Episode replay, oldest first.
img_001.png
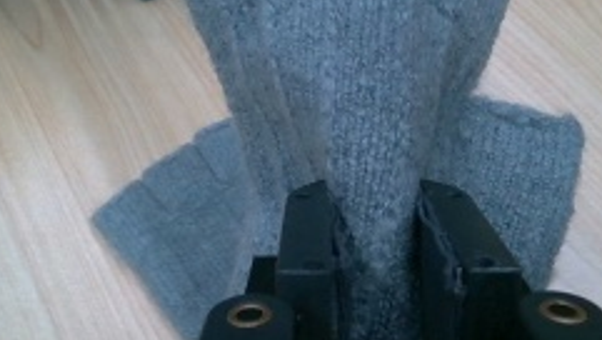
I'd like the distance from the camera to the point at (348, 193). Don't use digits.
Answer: Ten centimetres
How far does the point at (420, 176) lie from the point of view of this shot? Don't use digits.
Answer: Ten centimetres
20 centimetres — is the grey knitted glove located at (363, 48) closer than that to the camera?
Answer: Yes
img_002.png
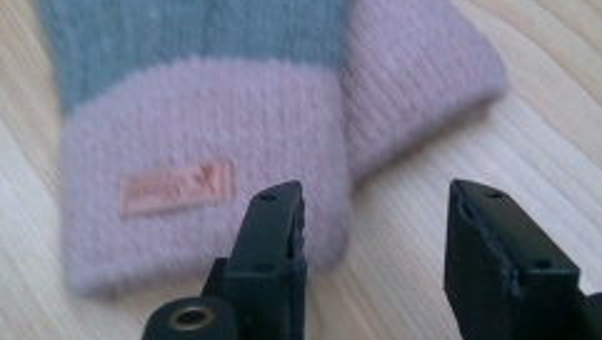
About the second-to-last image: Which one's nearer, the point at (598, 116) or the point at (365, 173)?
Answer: The point at (365, 173)
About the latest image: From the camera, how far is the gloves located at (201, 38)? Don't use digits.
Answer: Sixteen centimetres
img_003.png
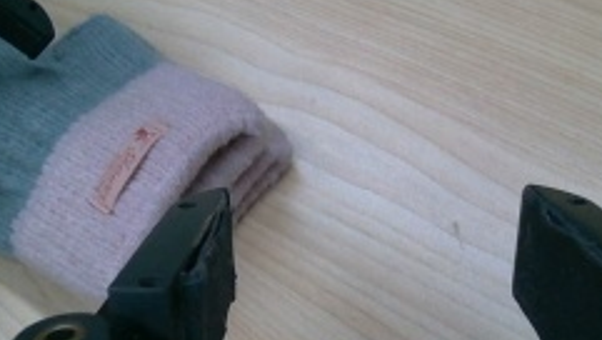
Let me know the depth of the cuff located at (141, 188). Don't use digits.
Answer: Sixteen centimetres
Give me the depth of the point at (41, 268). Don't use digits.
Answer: Seventeen centimetres
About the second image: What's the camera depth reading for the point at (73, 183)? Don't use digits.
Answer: Fifteen centimetres
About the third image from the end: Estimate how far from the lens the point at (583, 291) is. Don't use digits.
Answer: Nineteen centimetres
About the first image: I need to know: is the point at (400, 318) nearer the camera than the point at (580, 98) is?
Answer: Yes
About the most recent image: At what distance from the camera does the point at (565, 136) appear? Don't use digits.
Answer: Nineteen centimetres
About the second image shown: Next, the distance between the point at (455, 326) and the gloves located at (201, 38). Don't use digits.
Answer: Eleven centimetres
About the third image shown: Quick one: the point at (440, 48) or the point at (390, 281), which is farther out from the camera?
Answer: The point at (440, 48)
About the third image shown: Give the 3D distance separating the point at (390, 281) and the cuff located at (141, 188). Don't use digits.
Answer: Eight centimetres
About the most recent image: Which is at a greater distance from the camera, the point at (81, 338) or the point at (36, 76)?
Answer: The point at (36, 76)
